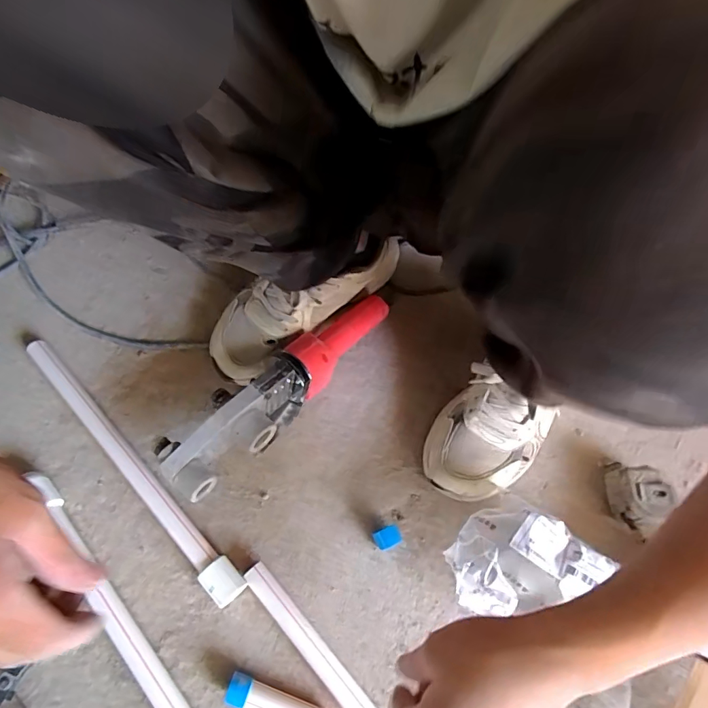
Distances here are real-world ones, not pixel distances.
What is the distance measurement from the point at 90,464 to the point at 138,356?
14.9 cm

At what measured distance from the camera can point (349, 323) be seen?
56.3 cm

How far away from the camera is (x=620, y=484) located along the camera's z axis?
51.7 centimetres

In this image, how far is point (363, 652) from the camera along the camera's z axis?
0.423 meters

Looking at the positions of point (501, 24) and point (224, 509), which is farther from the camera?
point (224, 509)

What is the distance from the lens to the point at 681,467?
585 mm

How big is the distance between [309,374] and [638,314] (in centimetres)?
38.8

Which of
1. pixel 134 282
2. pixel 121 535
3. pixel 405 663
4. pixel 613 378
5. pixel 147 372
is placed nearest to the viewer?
pixel 613 378

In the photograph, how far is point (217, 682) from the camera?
38.8 centimetres

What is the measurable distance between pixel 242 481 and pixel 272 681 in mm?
210

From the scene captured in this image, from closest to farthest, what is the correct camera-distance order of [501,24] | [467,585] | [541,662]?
[501,24] → [541,662] → [467,585]

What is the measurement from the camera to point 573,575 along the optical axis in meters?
0.410

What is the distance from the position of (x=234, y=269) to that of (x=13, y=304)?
0.294 metres

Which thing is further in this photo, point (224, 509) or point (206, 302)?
point (206, 302)

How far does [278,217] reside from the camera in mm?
332

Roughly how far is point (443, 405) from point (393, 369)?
79mm

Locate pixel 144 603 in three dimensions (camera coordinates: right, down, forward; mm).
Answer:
(-218, 260, 412)

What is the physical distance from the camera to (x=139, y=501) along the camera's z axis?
467 mm

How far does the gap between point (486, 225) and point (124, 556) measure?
18.42 inches

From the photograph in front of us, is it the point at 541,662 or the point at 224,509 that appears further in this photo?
the point at 224,509

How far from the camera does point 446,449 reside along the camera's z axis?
504 mm

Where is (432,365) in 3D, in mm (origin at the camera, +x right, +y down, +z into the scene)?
(99, 22, 612)

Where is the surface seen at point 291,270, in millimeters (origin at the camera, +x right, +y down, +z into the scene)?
(-66, -78, 470)
